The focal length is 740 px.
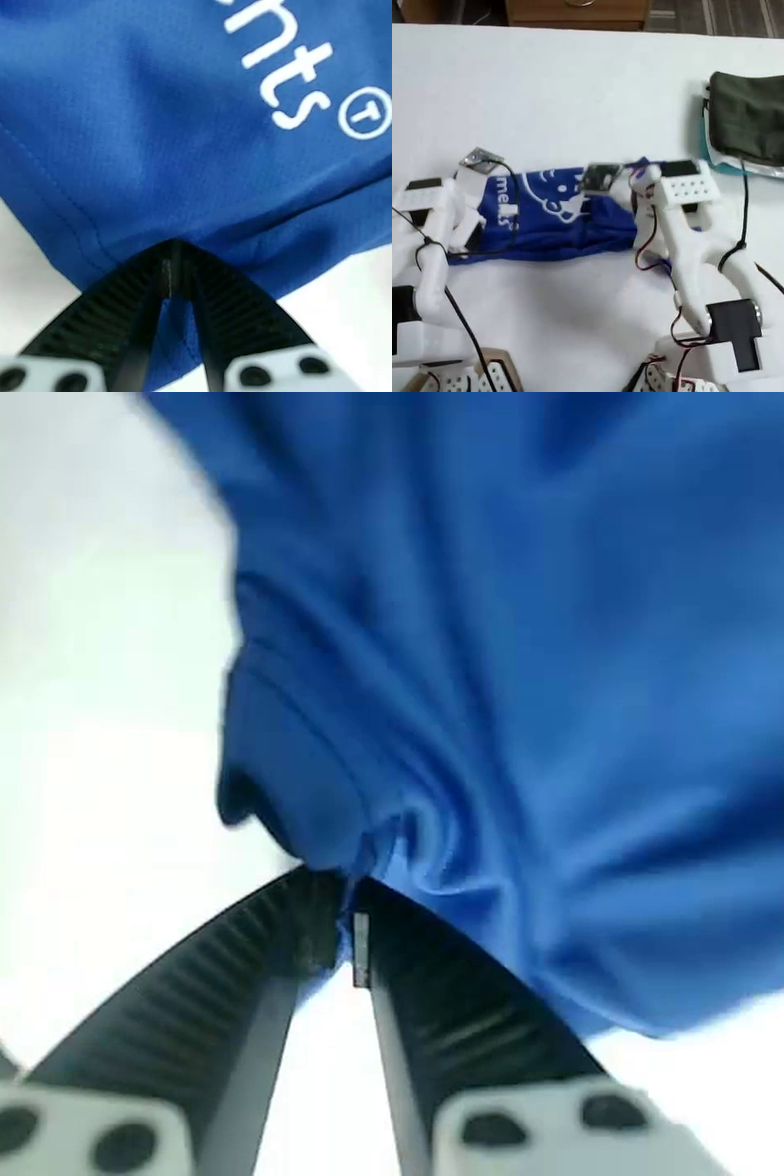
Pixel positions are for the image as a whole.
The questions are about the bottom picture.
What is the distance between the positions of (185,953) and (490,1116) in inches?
1.99

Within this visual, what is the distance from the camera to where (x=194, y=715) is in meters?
0.147

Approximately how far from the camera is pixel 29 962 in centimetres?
18.1

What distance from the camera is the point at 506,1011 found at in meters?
0.097

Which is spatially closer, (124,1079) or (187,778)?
(124,1079)

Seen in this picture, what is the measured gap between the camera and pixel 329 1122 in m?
0.205

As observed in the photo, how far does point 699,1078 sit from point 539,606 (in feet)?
0.442

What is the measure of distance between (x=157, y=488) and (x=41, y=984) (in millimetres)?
127

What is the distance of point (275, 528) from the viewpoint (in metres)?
0.120

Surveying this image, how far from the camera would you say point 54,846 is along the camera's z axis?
16.3 centimetres

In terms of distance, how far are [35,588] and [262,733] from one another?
0.167ft

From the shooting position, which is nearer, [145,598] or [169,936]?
[145,598]

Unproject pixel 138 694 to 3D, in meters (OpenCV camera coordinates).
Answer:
(-0.050, -0.018, 0.145)

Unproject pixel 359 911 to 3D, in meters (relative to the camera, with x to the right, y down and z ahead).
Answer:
(-0.006, 0.021, 0.124)

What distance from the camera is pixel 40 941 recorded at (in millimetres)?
177

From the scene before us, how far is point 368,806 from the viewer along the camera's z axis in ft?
0.441
